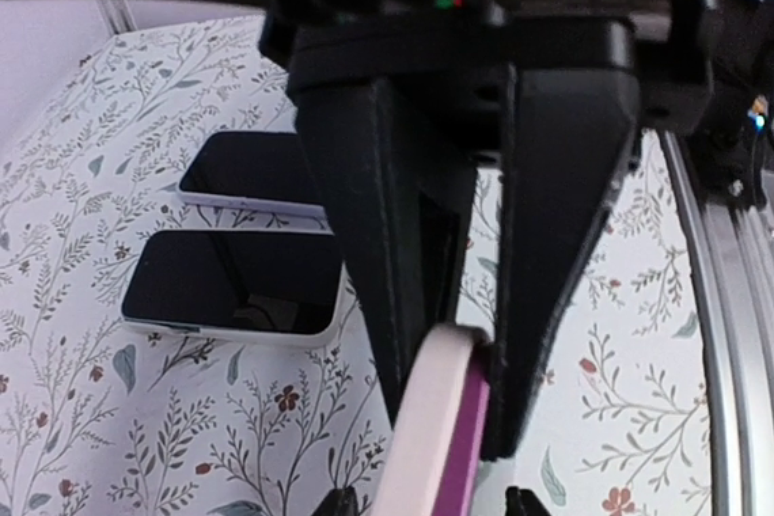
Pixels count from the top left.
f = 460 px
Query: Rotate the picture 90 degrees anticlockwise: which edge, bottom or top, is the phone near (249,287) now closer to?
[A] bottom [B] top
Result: A
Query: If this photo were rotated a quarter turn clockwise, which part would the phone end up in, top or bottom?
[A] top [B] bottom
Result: A
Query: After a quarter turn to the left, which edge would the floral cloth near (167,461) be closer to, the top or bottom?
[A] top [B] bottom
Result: B
